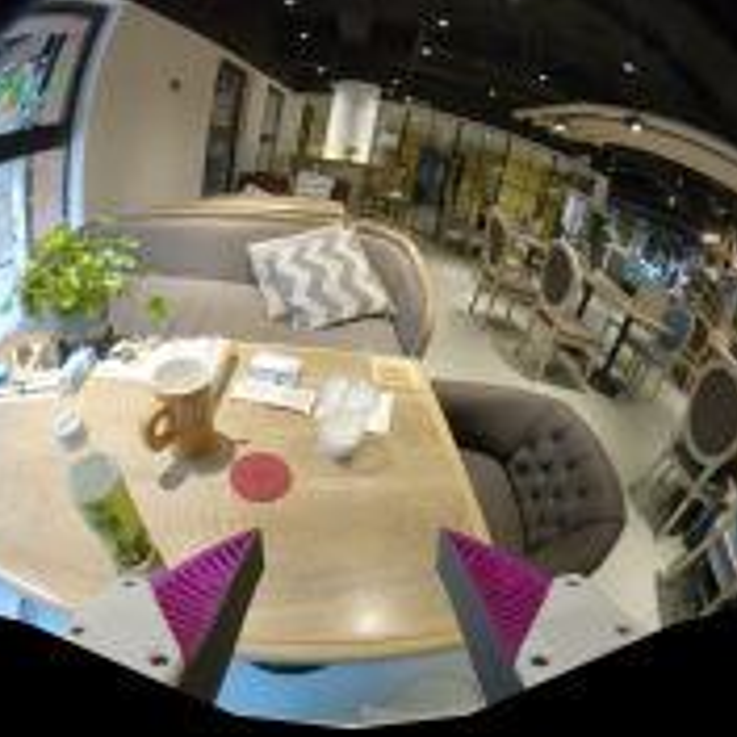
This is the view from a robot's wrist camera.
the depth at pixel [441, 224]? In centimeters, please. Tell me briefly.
Estimated at 559.4cm.
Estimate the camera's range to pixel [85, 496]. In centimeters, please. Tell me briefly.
Looks like 24.5cm.
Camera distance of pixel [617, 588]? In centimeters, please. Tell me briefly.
That's 108.1cm.
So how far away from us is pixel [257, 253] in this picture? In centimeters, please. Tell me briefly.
146.4cm or so.
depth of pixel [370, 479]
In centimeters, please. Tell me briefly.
That's 52.9cm.
